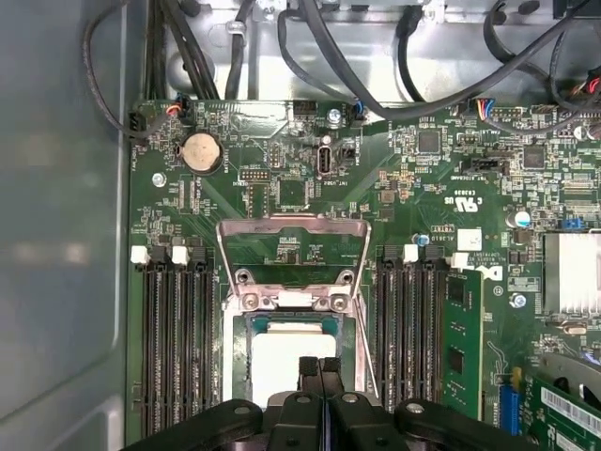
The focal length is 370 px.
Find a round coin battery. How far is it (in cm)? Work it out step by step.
Position in the image: (199, 151)
Edge pixels: (188, 135), (215, 169)
Size in pixels = √((215 − 188)² + (169 − 135)²) = 43 px
Actual size ≈ 2.3 cm
Distance = focal length × actual size ÷ size in pixels = 370 × 2.3 ÷ 43 = 19.8 cm
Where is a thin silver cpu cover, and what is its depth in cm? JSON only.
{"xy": [324, 226], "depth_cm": 20.0}
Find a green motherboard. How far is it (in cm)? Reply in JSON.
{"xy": [310, 188], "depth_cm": 20.1}
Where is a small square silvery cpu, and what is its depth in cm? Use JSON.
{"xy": [283, 361], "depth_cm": 19.0}
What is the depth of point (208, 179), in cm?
20.1
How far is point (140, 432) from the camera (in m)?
0.196
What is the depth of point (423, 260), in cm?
18.8
